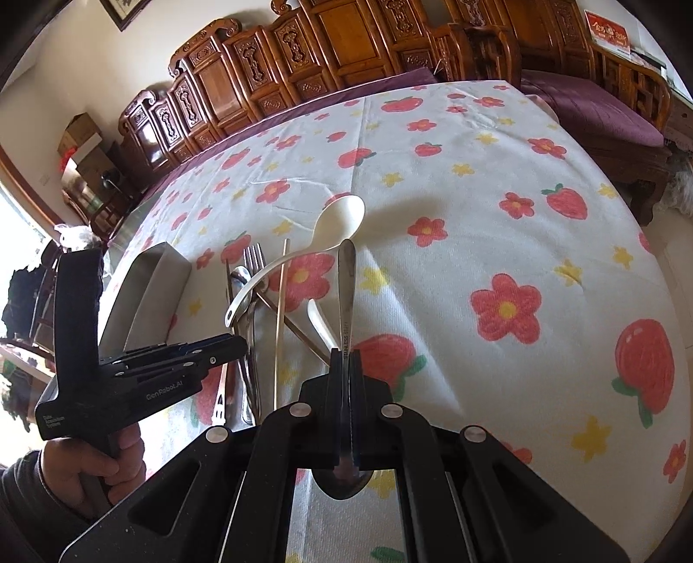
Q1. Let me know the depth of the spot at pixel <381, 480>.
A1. The camera sees the spot at pixel <381, 480> at a depth of 13.7 cm.

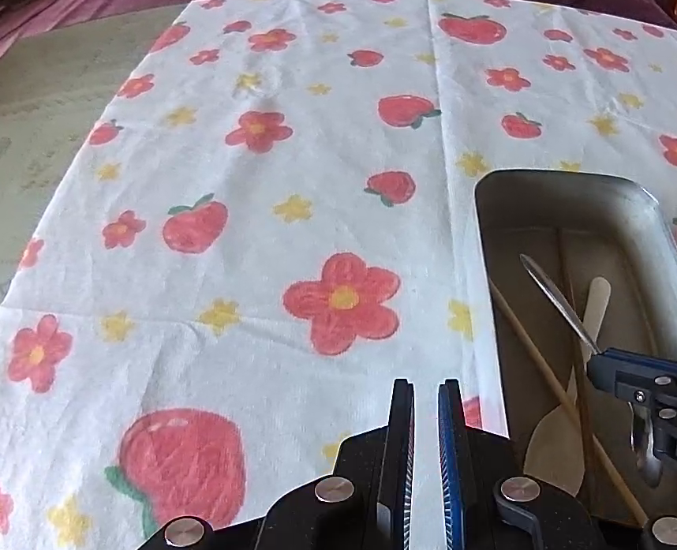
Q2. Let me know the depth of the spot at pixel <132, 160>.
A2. The camera sees the spot at pixel <132, 160> at a depth of 38.7 cm.

